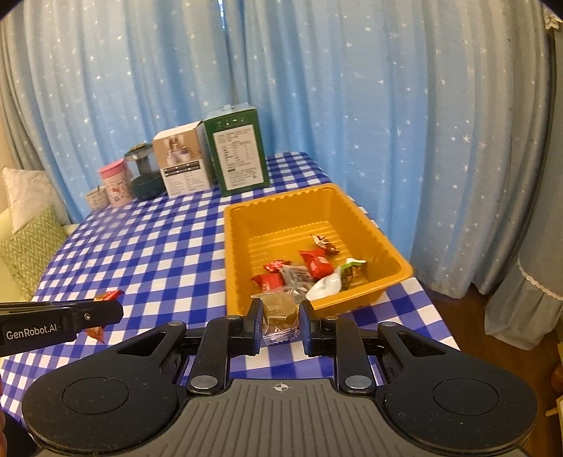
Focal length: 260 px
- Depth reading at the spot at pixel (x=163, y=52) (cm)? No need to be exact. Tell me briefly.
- The depth is 71 centimetres.
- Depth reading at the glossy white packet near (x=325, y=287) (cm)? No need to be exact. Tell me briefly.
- The depth is 32 centimetres.
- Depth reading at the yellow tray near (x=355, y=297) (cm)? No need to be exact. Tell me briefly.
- The depth is 27 centimetres.
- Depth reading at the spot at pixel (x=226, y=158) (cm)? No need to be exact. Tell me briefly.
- The depth is 60 centimetres.
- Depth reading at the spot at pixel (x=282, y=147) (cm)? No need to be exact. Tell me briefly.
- The depth is 89 centimetres.
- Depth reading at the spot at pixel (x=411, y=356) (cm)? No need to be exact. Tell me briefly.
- The depth is 6 centimetres.
